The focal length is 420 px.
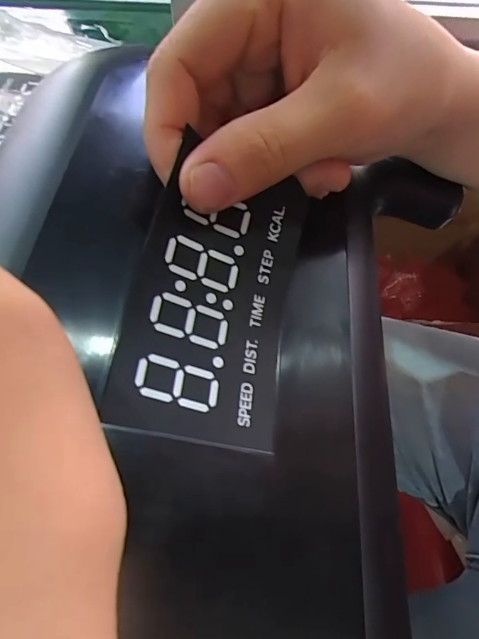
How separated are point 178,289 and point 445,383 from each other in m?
0.33

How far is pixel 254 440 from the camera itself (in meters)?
0.12

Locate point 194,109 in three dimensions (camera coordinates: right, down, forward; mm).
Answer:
(-14, -65, 130)

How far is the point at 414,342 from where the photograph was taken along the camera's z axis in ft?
1.34

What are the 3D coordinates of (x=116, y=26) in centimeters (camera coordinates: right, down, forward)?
(-9.1, -21.5, 31.0)

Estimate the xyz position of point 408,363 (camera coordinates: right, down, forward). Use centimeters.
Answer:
(15.6, 4.1, 39.1)

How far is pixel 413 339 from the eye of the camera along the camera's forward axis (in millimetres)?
412

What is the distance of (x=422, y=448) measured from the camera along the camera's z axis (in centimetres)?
37.1

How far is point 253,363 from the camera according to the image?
0.13 metres

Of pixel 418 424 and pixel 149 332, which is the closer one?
pixel 149 332

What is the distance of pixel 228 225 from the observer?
140mm

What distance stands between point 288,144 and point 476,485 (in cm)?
34.8

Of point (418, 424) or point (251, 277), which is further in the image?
point (418, 424)

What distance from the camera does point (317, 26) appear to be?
12.4cm

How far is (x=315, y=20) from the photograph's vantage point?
0.406 feet

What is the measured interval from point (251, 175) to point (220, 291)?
0.121ft

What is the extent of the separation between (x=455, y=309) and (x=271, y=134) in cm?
95.5

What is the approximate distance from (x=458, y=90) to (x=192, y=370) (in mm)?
133

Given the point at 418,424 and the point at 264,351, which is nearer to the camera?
the point at 264,351

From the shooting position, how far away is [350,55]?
0.413ft

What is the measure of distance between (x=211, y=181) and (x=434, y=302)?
3.094 ft
